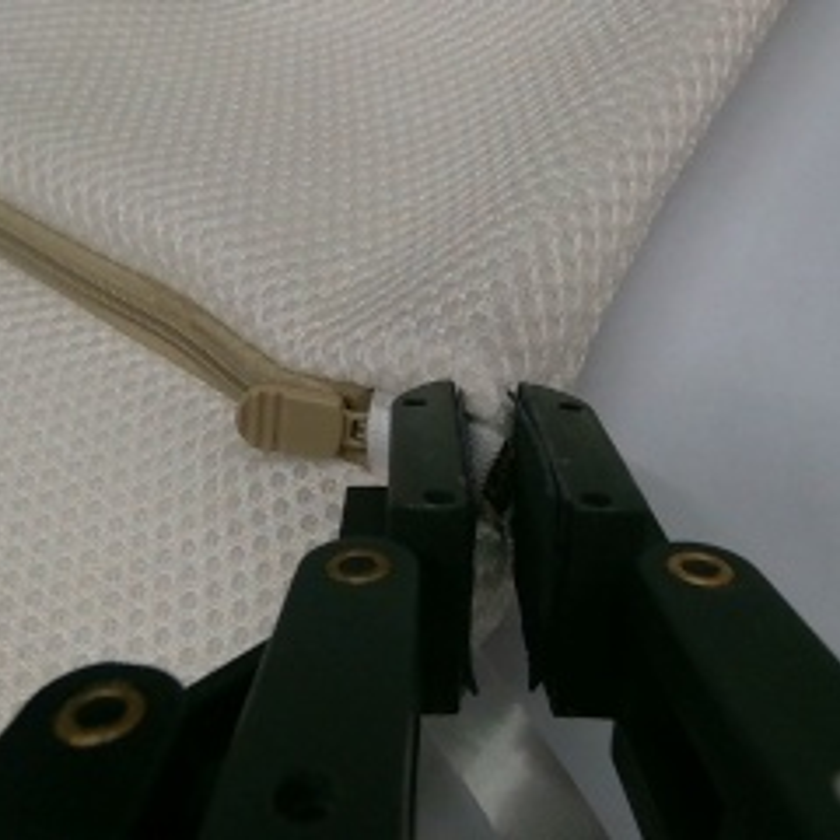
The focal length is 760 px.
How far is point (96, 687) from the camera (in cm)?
6.0
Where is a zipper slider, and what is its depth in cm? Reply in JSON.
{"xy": [292, 421], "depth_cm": 10.3}
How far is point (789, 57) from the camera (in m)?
0.161
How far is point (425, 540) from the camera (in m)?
0.075
